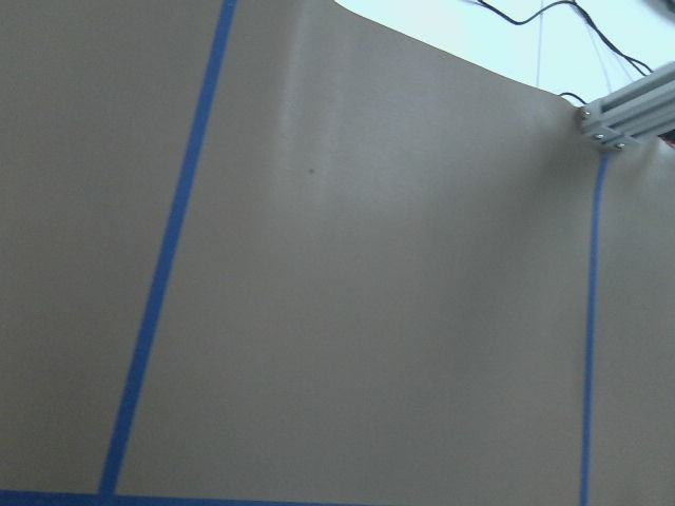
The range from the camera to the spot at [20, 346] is 29.3 centimetres.
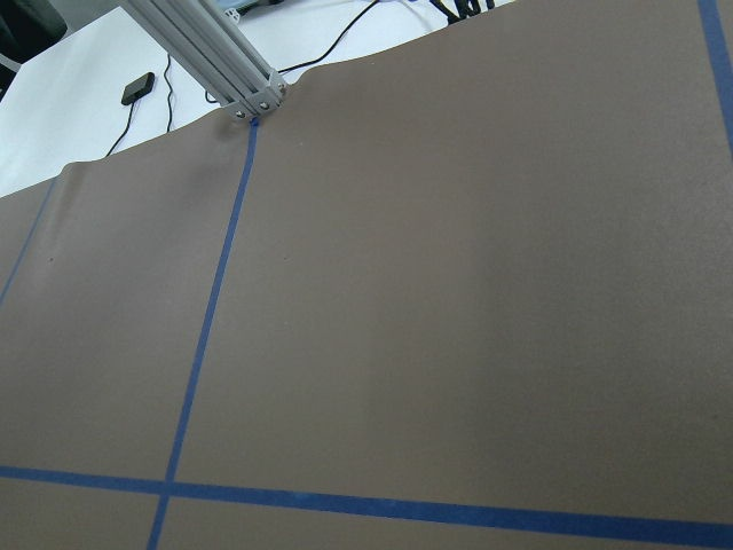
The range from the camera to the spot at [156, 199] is 59.5 centimetres.
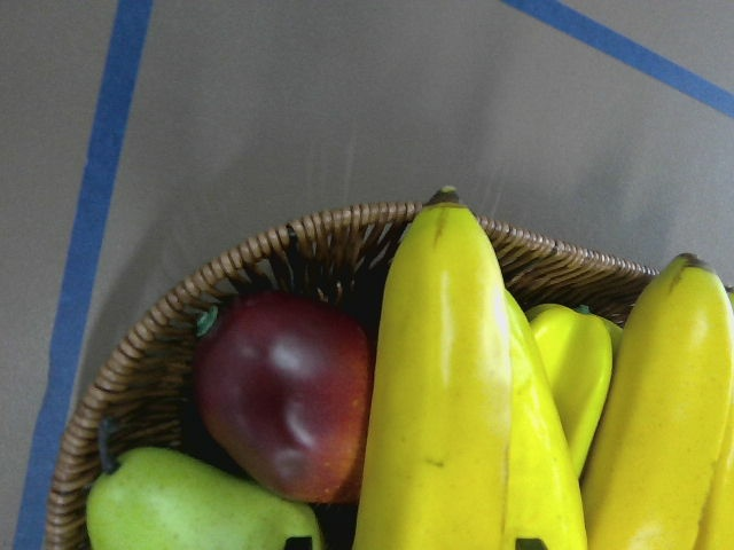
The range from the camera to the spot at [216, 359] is 16.2 centimetres.
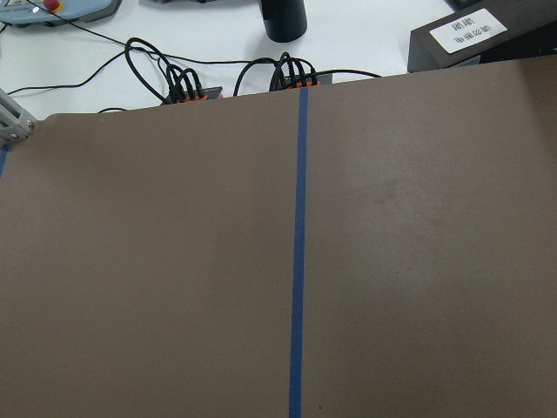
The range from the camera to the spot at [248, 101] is 48.8 centimetres.
